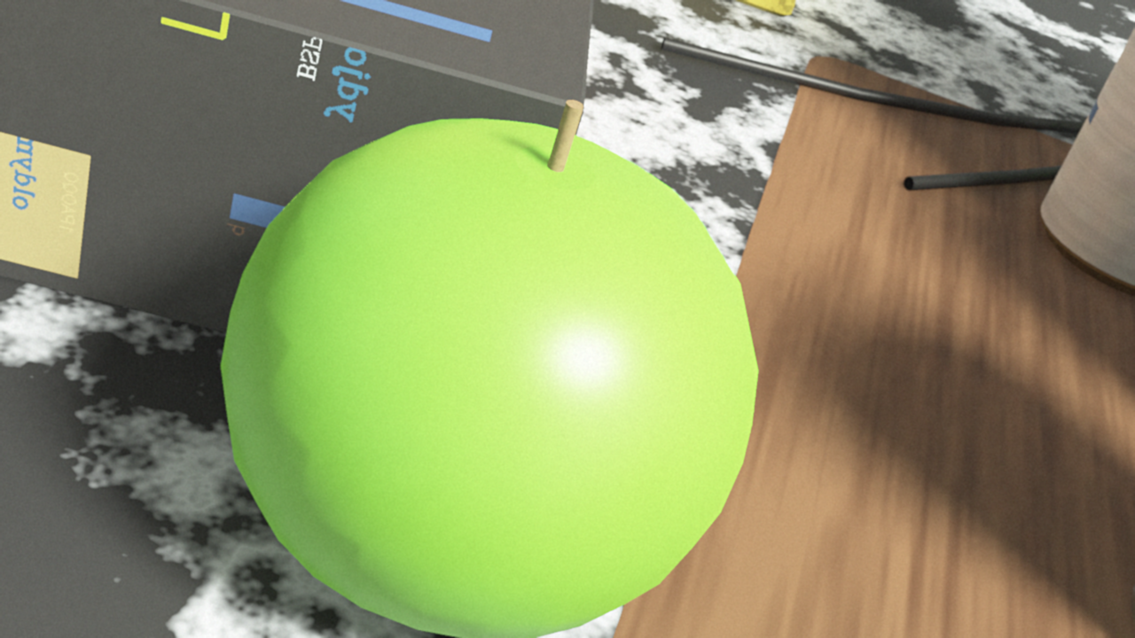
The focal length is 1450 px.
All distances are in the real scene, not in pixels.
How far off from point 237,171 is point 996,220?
0.243 meters

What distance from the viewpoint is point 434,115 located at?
0.251 metres

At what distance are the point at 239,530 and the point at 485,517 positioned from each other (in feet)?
0.214

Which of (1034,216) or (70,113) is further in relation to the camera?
(1034,216)

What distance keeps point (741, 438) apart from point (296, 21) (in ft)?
0.340

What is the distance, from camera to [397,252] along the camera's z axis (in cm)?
19.1

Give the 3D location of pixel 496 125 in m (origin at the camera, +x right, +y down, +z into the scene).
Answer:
(-0.011, -0.029, 0.216)

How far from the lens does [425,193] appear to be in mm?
197

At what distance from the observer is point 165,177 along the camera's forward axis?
260 mm

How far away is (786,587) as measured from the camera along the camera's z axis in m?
0.262

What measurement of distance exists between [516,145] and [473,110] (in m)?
0.044

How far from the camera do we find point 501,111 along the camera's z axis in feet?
0.819

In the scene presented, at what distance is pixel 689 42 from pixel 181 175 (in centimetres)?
24.4

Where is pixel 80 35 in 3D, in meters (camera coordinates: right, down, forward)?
(-0.082, -0.048, 0.246)

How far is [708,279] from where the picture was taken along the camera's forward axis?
0.206m

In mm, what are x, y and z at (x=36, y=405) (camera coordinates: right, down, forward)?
(-91, 15, 248)

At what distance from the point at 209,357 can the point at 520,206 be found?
99 mm

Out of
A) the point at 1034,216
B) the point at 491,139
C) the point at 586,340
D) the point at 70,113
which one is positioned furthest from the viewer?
the point at 1034,216

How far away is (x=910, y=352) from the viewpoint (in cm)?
34.3

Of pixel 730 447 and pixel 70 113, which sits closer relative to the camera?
pixel 730 447

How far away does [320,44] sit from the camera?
0.245 meters

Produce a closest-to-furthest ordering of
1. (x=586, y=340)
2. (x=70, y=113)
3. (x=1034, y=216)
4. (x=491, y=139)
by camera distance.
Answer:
(x=586, y=340) < (x=491, y=139) < (x=70, y=113) < (x=1034, y=216)
